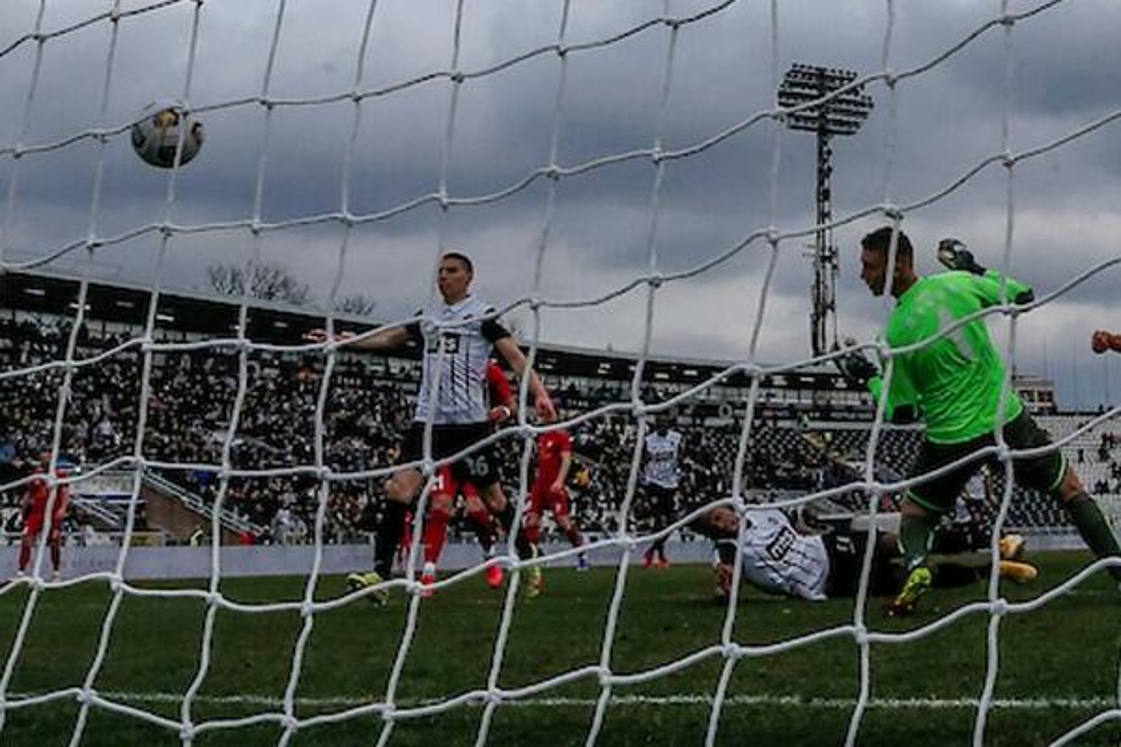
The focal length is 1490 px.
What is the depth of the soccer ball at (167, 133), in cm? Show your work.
Opposite edges: (128, 136), (205, 136)
Actual span ≈ 26.6 cm
Span in pixels = 205 - 128 = 77 px
Distance = focal length * actual span / span in pixels = 1490 * 26.6 / 77 = 514.7 cm
